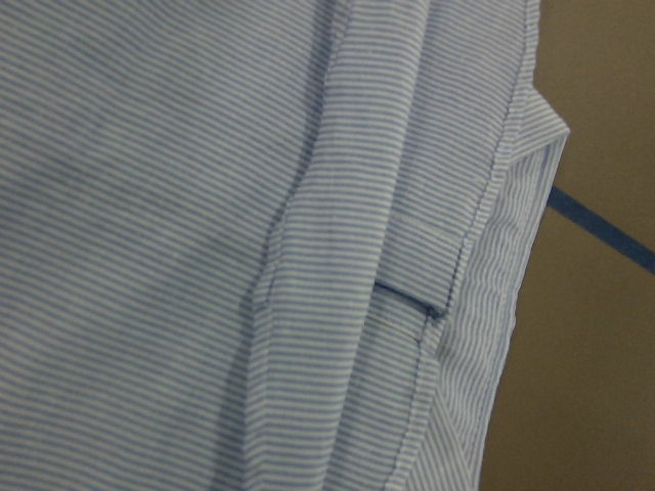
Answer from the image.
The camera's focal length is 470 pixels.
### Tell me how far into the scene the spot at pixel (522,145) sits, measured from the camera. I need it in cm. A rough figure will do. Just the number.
20

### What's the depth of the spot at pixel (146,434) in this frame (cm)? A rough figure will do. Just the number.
14

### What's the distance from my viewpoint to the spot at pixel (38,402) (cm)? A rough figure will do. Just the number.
14

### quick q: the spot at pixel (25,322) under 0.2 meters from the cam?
yes

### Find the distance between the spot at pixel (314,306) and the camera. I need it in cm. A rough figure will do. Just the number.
16

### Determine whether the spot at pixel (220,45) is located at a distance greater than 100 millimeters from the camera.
yes

